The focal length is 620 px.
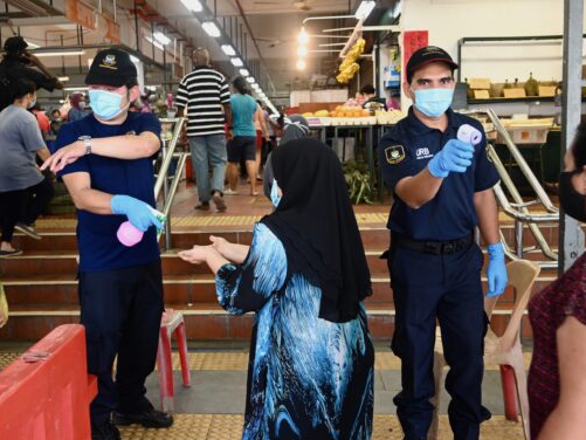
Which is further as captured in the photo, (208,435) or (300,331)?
(208,435)

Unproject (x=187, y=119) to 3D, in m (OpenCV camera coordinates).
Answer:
(-1.09, -1.04, 6.44)

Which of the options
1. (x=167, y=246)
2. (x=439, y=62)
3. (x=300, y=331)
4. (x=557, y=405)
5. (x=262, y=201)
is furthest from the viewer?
(x=262, y=201)

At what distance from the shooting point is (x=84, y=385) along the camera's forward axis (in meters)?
2.10

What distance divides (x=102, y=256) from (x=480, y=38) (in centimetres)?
785

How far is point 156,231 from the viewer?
2902 millimetres

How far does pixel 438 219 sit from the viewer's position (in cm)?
254

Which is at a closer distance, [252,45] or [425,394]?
[425,394]

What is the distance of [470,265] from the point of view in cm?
261

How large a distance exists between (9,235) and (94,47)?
6.03 m

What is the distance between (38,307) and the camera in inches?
191

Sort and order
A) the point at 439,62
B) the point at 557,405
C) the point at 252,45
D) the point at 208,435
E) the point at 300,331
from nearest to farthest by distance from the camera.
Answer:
the point at 557,405, the point at 300,331, the point at 439,62, the point at 208,435, the point at 252,45

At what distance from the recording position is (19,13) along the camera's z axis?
8.64 m

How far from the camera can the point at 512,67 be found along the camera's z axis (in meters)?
9.30

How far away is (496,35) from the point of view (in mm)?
9323

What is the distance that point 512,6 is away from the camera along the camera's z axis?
366 inches

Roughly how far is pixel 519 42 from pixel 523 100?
93cm

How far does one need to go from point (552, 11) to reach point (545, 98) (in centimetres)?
149

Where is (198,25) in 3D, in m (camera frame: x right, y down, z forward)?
(-2.86, -5.88, 18.77)

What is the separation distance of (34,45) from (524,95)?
39.0ft

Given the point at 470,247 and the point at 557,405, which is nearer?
the point at 557,405

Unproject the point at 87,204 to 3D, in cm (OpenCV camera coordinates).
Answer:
(-85, -6, 253)

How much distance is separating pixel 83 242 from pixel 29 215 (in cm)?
290
